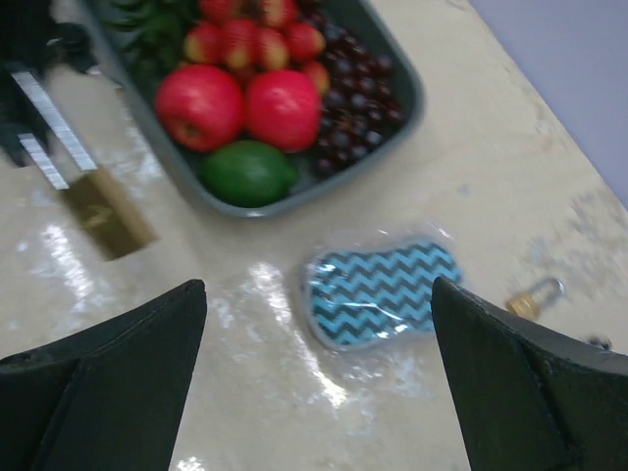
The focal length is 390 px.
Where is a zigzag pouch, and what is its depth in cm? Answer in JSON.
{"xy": [378, 289], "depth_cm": 33.9}
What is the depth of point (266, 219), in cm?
39.3
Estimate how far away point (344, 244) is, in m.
0.40
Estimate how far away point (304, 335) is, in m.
0.38
